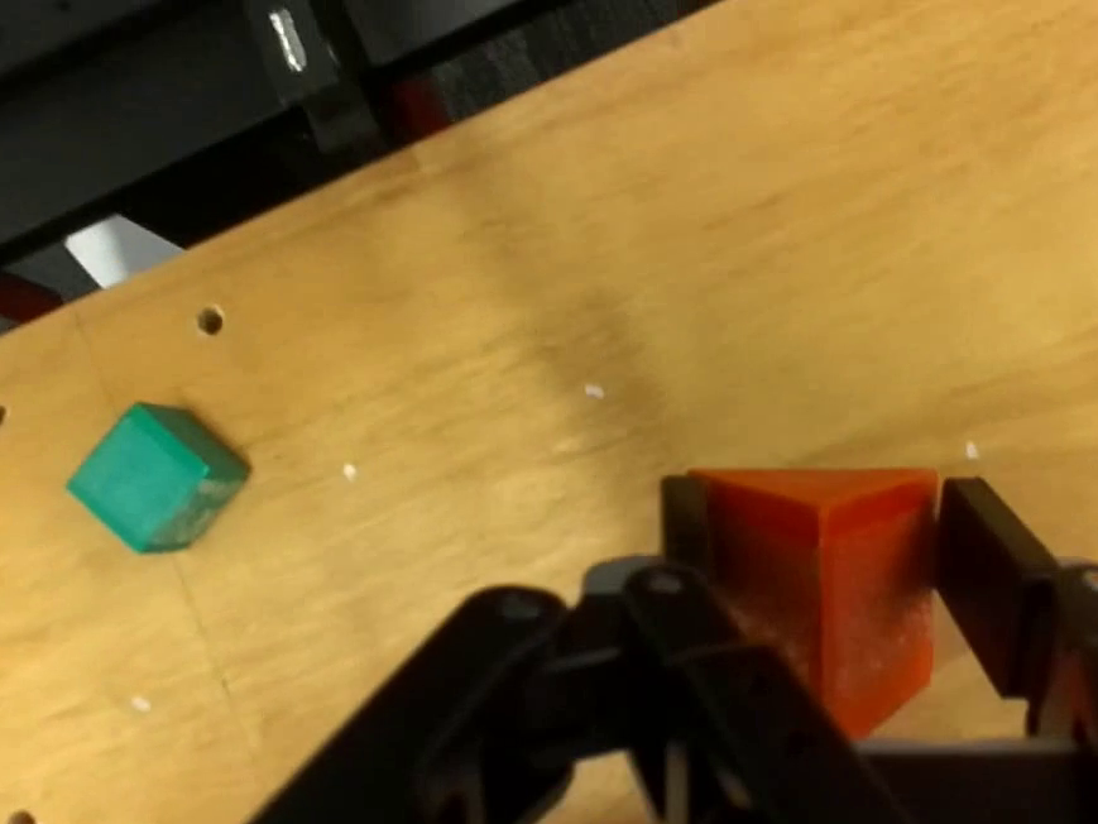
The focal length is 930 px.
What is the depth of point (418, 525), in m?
0.297
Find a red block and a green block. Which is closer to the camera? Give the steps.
Red block: pixel (821, 532), depth ≈ 14.7 cm
Green block: pixel (158, 478), depth ≈ 27.7 cm
Depths: 14.7 < 27.7
Closer to the camera: red block
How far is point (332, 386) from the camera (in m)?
0.301
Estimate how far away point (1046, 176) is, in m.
0.289
